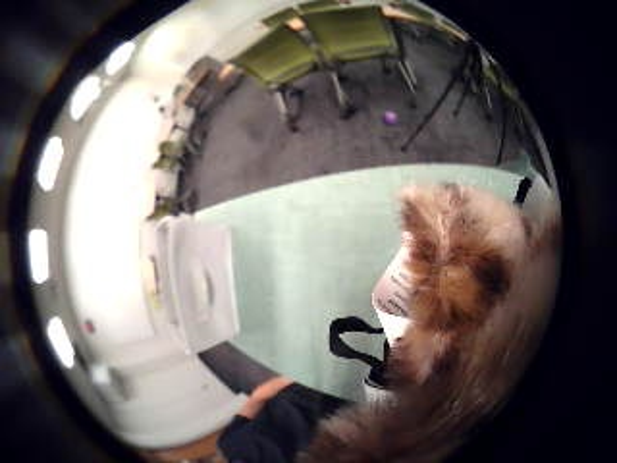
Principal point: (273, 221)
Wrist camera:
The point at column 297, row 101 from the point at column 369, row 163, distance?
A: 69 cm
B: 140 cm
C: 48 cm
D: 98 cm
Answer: D
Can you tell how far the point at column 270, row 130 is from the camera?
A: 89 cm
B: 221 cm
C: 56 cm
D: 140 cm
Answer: D
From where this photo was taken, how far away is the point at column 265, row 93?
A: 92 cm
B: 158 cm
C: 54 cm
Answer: B
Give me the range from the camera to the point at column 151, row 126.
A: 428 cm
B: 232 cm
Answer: B
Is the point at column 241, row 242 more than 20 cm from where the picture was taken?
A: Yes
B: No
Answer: A
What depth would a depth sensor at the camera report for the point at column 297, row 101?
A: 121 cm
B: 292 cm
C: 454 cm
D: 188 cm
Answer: A
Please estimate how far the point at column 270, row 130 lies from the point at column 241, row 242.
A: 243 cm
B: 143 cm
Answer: B
